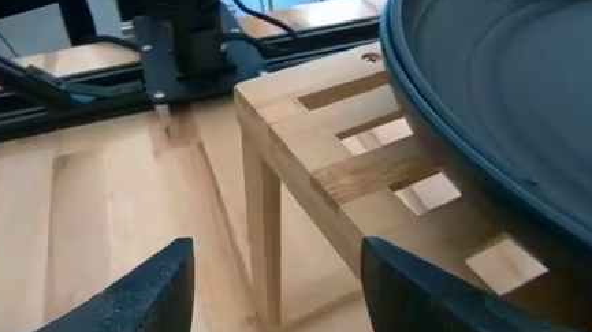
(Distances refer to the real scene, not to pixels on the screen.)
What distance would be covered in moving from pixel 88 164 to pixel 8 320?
0.15m

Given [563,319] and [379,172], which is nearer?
[563,319]

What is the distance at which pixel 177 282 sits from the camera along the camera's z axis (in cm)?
8.1

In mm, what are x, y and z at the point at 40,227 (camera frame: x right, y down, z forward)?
(-201, 48, 325)

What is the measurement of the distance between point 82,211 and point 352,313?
0.22m

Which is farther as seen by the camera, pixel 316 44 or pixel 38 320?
pixel 316 44

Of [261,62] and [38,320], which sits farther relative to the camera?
[261,62]

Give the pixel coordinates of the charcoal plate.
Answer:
(546, 53)

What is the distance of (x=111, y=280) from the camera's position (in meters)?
0.29

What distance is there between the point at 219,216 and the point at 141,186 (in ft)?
0.25

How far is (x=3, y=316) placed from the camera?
0.27m

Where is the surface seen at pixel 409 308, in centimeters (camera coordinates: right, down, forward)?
(2.1, 2.7, 8.5)

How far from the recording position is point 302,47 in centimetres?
53.6

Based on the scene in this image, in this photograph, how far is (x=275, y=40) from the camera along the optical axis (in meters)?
0.54

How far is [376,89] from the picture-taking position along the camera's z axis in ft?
0.56

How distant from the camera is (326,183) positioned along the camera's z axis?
0.444 ft

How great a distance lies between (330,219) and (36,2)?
0.66 m

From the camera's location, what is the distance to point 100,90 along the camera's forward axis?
0.42 metres
